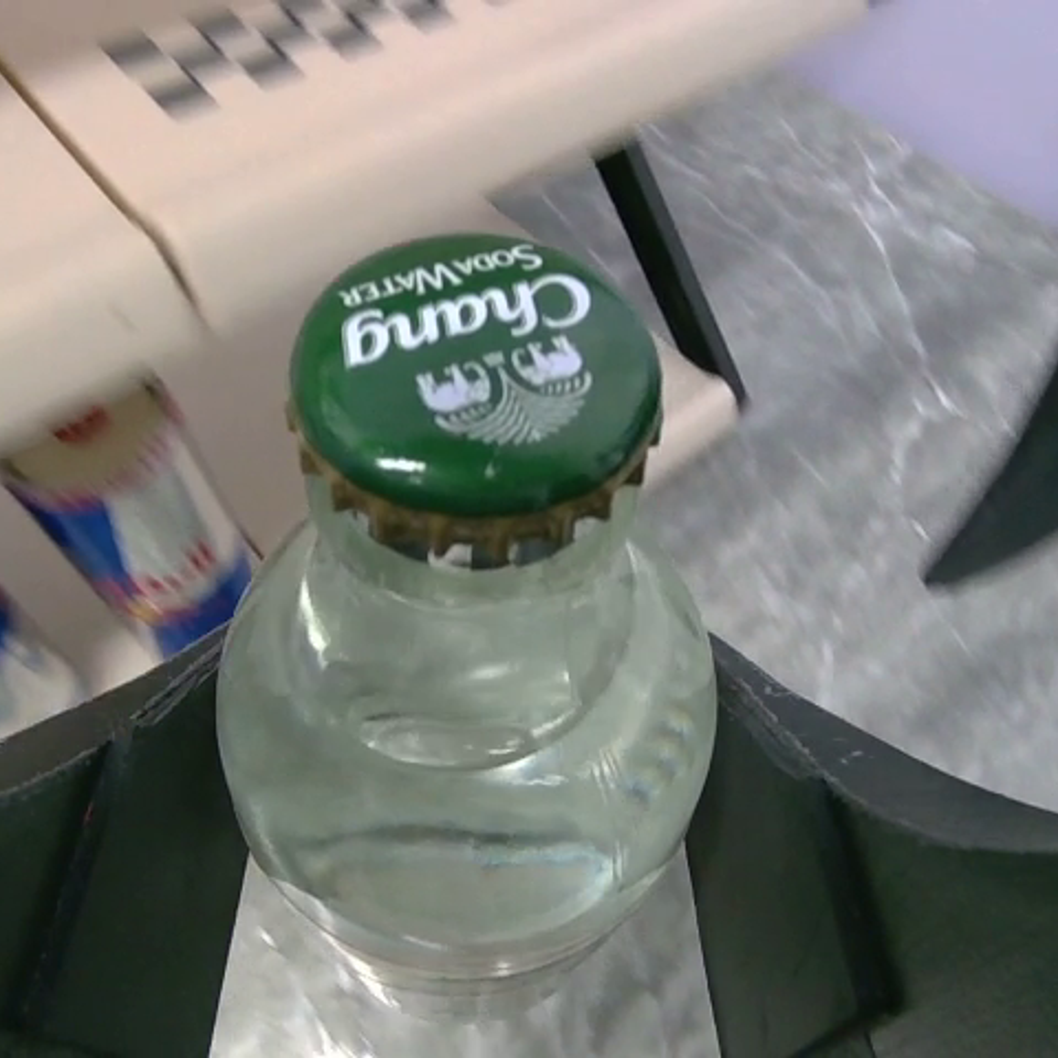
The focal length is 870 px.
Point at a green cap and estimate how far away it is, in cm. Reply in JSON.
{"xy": [477, 364], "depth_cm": 5.9}
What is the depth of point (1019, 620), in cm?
38.8
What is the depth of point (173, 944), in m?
0.097
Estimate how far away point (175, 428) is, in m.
0.250
